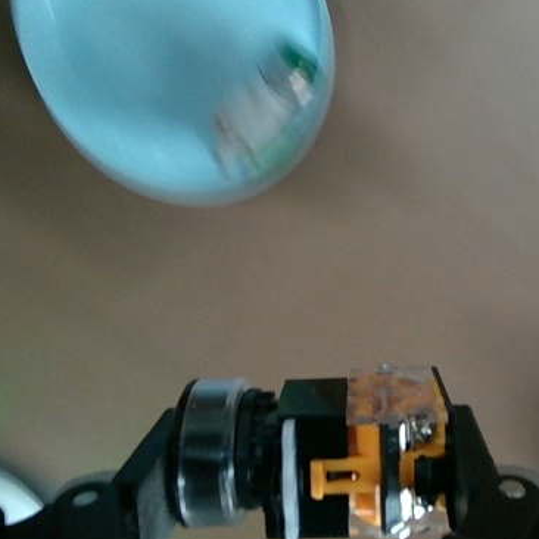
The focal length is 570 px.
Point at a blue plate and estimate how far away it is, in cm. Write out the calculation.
Position in the image: (171, 16)
Edge pixels: (16, 29), (330, 29)
Size in the image = 330 − 16 = 314 px
True size ≈ 18.4 cm
Distance = focal length × true size ÷ size in the image = 570 × 18.4 ÷ 314 = 33.4 cm
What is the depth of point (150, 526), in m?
0.12
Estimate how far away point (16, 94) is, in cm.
36.1
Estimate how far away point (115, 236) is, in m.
0.39
